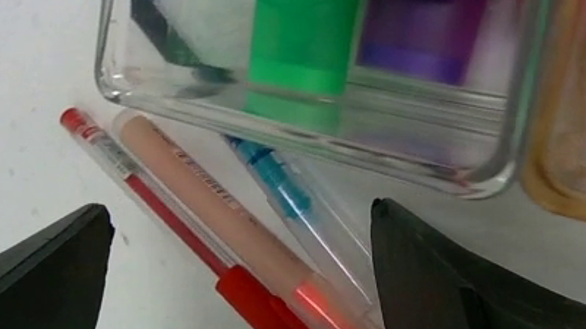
Suppose the picture is rotated 360 degrees. Which side of the gripper would the purple cap at <427, 25> then be on, right or left?
Options: right | left
-> right
A graduated filter darkens the photo progressively toward its bottom edge. Which of the purple cap at <427, 25> or the red pen at <230, 288> gets darkened more?
Options: the purple cap | the red pen
-> the red pen
Which way in the image would the purple cap at <427, 25> need to slide to cover the red pen at <230, 288>, left or right?
Options: right | left
-> left
